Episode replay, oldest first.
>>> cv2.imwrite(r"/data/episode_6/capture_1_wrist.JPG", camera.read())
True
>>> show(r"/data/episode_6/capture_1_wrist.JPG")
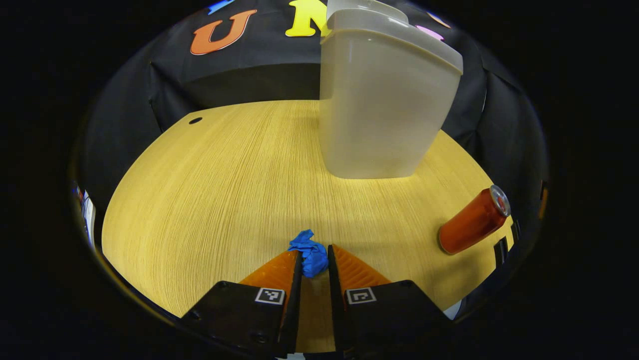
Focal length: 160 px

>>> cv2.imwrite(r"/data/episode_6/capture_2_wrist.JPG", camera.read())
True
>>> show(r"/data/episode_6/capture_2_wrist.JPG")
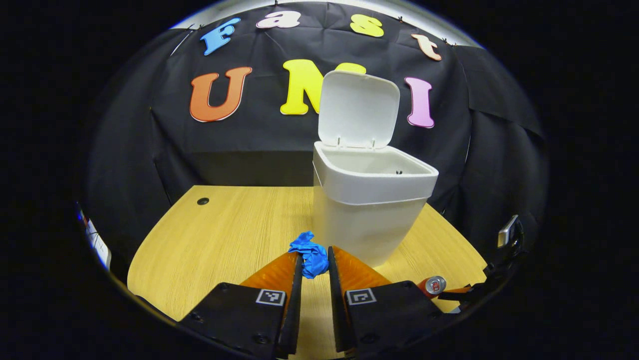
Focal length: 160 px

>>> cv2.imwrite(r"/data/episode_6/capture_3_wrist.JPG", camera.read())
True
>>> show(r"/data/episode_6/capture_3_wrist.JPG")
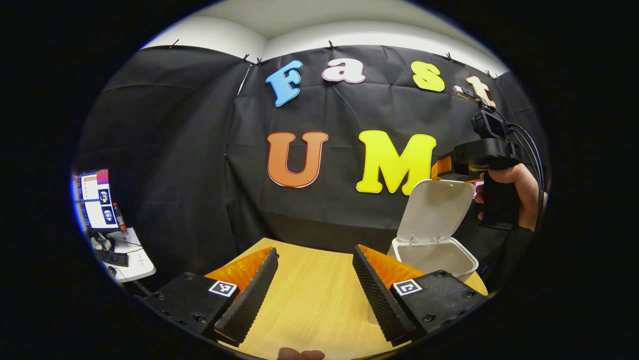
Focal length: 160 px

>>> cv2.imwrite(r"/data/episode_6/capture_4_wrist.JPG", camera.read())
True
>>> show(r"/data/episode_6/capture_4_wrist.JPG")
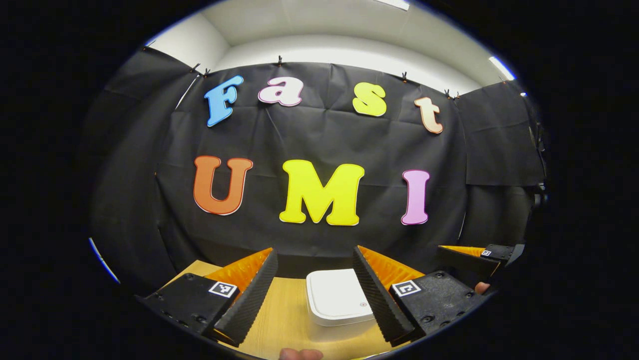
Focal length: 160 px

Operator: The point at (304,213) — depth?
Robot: 65.8 cm.
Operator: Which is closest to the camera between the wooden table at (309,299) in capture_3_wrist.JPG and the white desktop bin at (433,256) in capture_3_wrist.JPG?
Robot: The white desktop bin.
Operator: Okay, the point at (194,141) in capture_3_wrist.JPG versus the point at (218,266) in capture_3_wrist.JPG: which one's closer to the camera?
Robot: The point at (194,141) in capture_3_wrist.JPG.
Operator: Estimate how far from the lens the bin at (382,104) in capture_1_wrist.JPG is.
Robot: 16.4 cm.
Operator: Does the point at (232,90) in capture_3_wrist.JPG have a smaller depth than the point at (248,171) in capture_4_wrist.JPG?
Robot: No.
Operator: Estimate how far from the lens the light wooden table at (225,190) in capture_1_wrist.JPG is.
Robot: 23.1 cm.
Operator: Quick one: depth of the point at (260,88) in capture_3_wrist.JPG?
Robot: 69.8 cm.
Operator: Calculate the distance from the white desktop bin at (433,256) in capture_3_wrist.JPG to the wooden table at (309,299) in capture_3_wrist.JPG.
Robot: 41.5 cm.
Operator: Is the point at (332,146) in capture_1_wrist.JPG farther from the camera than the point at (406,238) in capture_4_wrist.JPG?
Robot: No.
